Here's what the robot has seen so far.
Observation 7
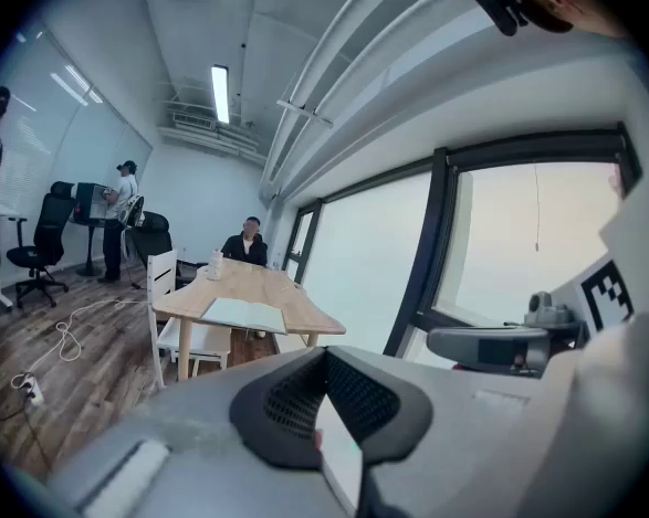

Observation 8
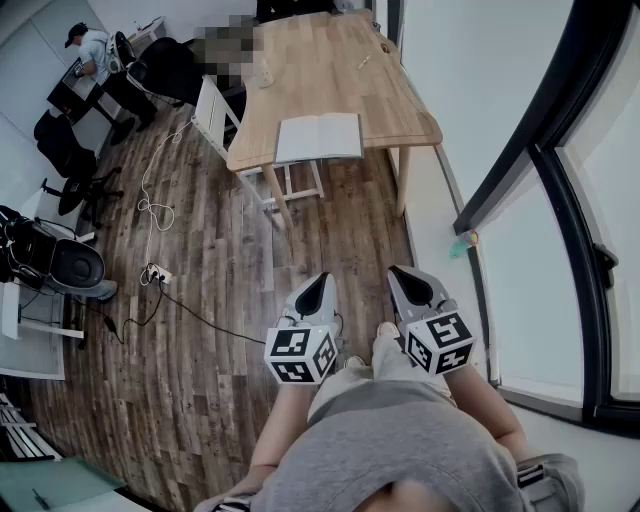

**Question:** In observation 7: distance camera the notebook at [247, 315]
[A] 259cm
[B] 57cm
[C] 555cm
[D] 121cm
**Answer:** B

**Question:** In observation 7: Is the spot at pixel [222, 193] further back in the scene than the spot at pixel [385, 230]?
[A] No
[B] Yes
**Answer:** B

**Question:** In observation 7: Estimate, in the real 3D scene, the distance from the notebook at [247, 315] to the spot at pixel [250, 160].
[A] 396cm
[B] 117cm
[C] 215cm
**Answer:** A

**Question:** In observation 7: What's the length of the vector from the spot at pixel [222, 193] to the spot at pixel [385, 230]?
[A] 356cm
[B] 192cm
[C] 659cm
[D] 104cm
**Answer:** A

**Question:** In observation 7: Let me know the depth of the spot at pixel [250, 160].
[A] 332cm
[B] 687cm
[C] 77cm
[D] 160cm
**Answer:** A

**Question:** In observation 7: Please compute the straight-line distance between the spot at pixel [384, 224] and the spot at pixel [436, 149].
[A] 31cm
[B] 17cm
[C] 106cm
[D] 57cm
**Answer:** D

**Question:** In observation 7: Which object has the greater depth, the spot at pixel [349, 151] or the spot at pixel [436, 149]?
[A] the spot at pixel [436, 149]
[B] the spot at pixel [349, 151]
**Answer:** B

